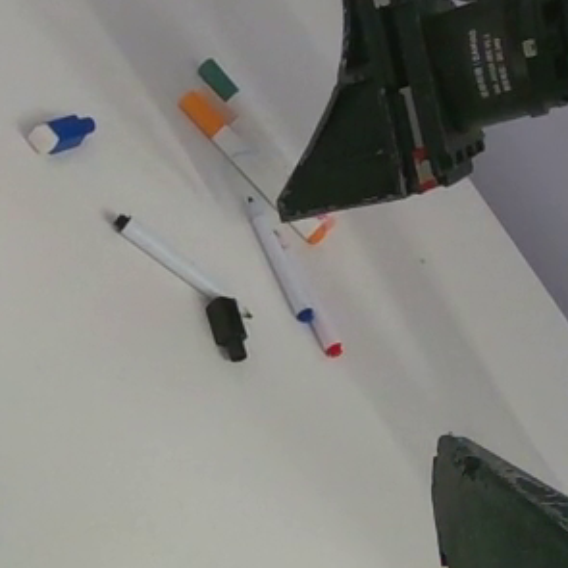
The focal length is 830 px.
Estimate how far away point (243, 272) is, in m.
0.461
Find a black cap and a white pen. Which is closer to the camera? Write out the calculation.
Black cap: pixel (228, 328), depth ≈ 41.4 cm
White pen: pixel (284, 266), depth ≈ 47.9 cm
Compare the depths: 41.4 < 47.9
Answer: black cap
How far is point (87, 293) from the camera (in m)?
0.380
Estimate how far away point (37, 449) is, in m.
0.320
